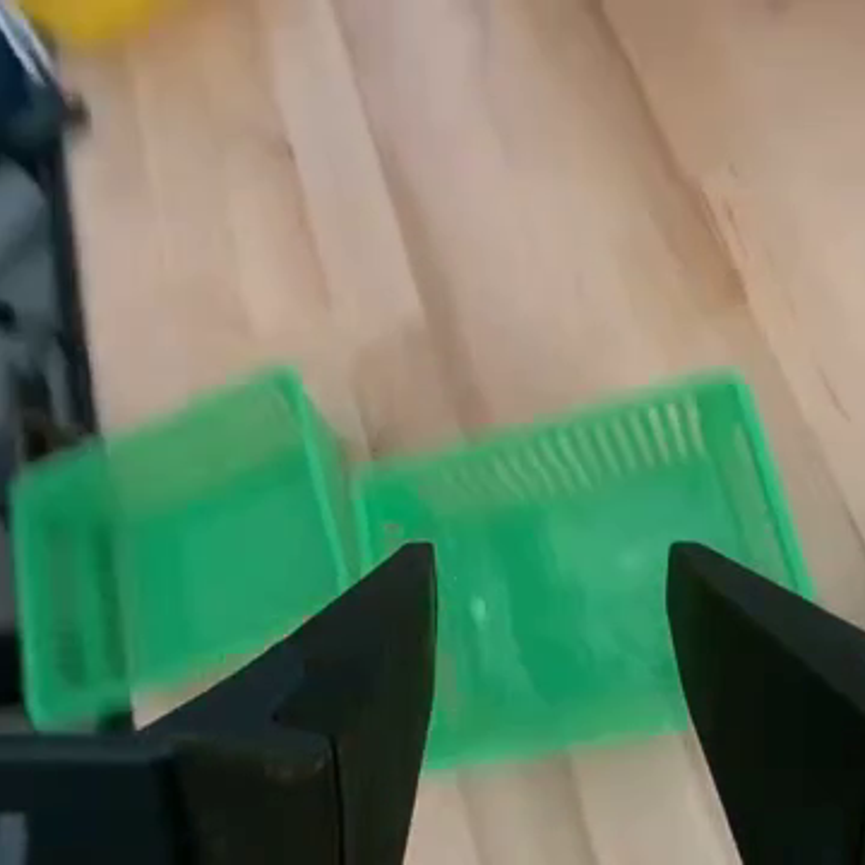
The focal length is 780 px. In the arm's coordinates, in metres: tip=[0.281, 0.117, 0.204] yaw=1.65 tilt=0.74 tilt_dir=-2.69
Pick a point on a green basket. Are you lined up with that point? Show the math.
Green basket: pixel (551, 508)
Where the gripper would land if lowered vertically: (689, 650)
Offset right in the picture: about -0.053 m
Offset up in the picture: about 0.060 m
Picture right, in the arm's axes = (cos(yaw), sin(yaw)) = (cos(1.65), sin(1.65)) = (-0.079, 0.997)
Picture up, in the arm's axes = (-sin(yaw), cos(yaw)) = (-0.997, -0.079)
Move = offset right * picture right + offset up * picture up = -0.053 * (-0.079, 0.997) + 0.060 * (-0.997, -0.079) = (-0.056, -0.058) m
Goal = tip + move = (0.281, 0.117) + (-0.056, -0.058) = (0.225, 0.059) m
Distance to move = sqrt((-0.056)^2 + (-0.058)^2) = 0.081 m
Lined up (within 0.02 m)? 0.081 >= 0.02, so no
